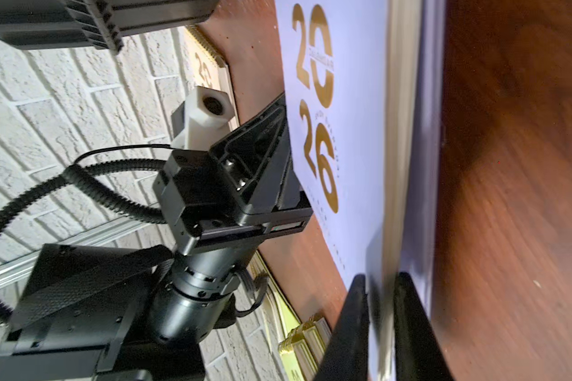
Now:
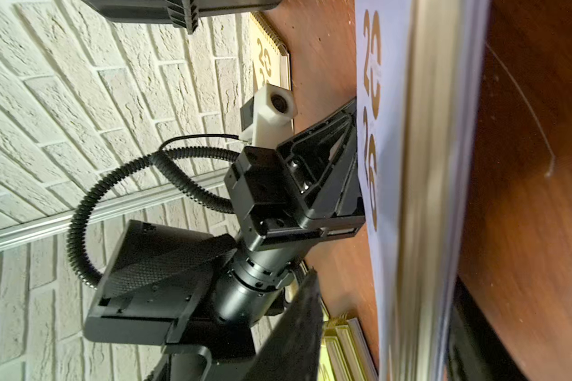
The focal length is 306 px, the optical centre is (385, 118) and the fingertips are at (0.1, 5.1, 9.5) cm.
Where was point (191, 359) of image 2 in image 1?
out of view
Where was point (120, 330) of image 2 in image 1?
[38, 367]
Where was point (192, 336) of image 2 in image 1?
[128, 361]
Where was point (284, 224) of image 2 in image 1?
[221, 224]
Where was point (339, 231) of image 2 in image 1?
[285, 226]
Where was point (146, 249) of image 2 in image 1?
[62, 271]
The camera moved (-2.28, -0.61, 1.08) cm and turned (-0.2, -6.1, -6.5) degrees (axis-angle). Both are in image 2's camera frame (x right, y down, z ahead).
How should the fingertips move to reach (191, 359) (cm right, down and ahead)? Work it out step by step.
In image 1: out of view, so can't triangulate
Depth by eye ≈ 22.8 cm
Right of the camera ≈ -14.5 cm
Down from the camera ≈ 16.8 cm
From the fingertips = (right, down, depth) − fingertips = (-14.5, 16.8, 22.8) − (0.1, 5.1, 9.5) = (-14.6, 11.7, 13.3) cm
If I closed now, would that point be between the fingertips? no
